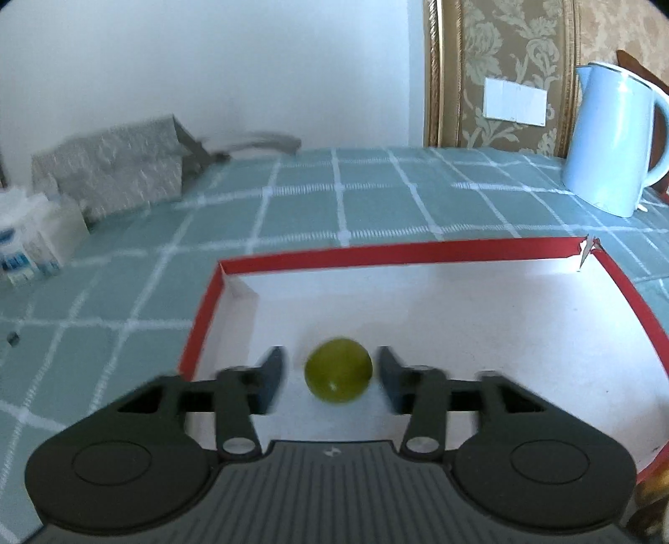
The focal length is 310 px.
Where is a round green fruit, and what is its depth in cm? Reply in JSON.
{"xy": [338, 370], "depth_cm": 13.4}
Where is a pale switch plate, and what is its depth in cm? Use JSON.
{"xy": [507, 101], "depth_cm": 50.2}
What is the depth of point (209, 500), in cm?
4.2
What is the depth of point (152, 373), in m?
0.181
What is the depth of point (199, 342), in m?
0.170
